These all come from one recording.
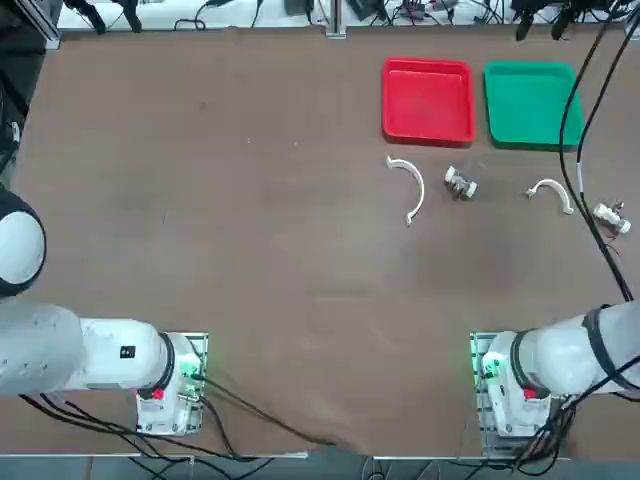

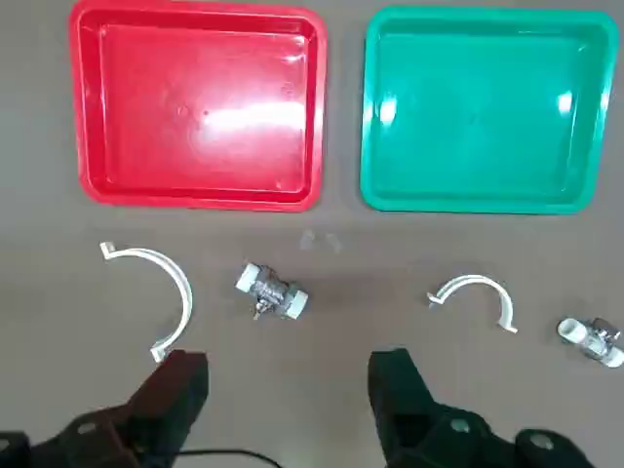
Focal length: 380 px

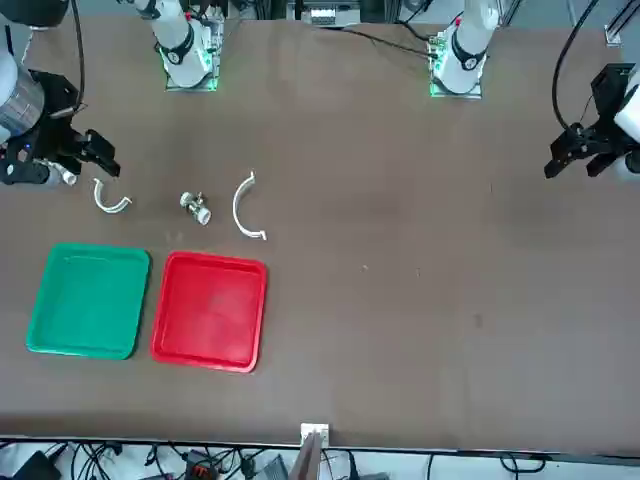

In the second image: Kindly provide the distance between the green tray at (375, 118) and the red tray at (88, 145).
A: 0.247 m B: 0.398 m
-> B
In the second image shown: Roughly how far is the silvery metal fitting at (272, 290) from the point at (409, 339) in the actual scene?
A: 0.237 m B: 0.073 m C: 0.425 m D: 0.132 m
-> A
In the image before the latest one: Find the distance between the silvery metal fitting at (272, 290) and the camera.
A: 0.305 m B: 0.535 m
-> B
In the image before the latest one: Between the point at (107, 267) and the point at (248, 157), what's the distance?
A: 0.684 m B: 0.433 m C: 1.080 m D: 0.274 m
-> D
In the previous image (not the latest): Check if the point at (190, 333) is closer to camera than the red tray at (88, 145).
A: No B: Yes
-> A
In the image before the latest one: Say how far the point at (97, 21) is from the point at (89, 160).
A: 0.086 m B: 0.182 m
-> B
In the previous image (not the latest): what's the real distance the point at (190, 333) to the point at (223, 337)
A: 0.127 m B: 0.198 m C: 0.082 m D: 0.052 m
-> D
